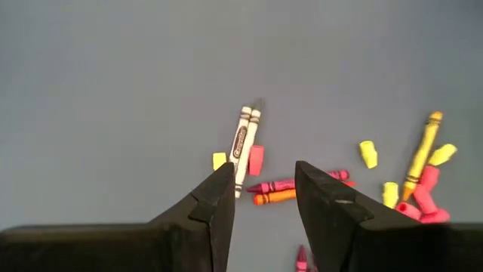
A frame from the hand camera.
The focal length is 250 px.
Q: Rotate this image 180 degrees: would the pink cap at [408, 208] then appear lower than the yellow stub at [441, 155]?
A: No
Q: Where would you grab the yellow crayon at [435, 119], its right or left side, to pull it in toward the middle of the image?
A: Left
